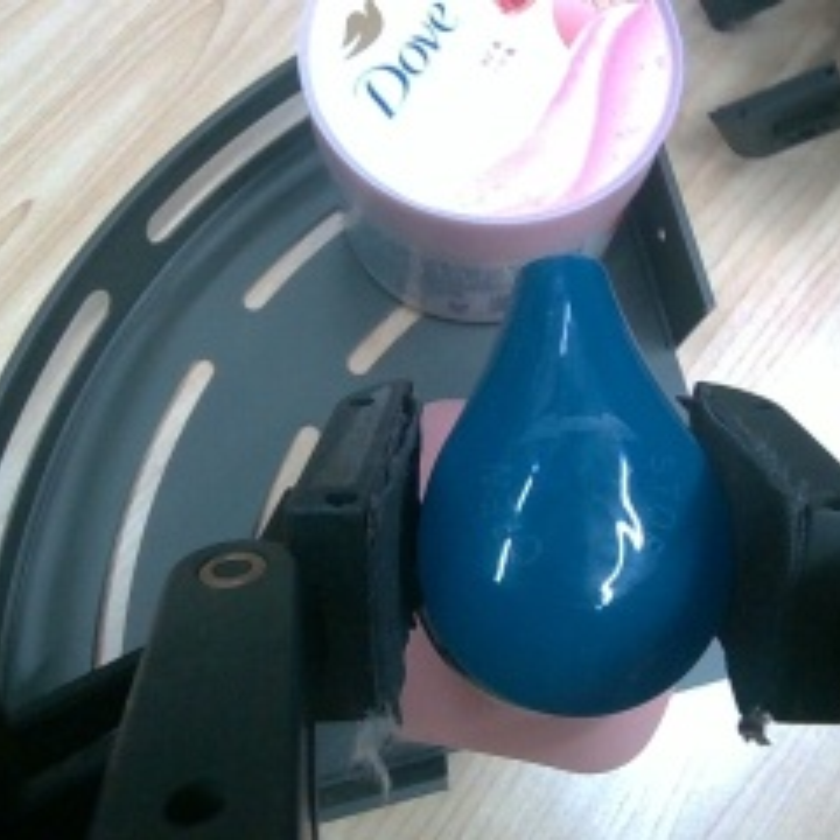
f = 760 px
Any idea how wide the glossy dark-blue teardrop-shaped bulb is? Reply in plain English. Probably around 1.5 inches.
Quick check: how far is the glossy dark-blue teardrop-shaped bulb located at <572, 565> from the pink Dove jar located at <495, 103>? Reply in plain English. Around 5.4 inches.
